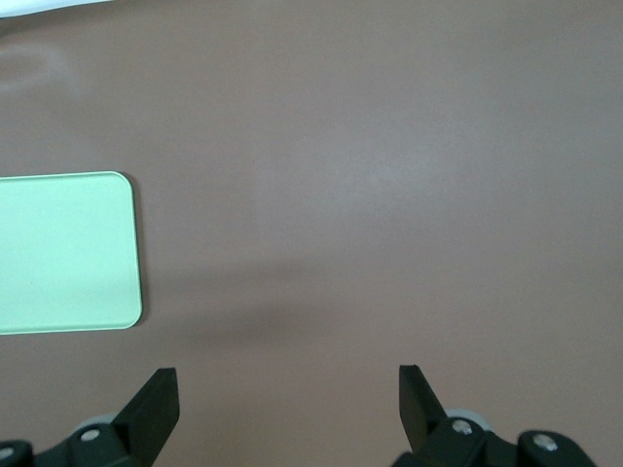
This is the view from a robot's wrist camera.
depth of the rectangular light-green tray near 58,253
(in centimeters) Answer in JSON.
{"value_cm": 64}

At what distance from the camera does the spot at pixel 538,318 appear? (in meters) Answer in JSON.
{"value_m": 0.63}

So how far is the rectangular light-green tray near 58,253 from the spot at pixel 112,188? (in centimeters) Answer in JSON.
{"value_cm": 15}

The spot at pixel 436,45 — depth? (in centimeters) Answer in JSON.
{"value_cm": 60}

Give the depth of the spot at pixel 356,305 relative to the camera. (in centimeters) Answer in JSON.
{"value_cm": 64}

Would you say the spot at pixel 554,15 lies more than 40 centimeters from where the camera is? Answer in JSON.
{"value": true}

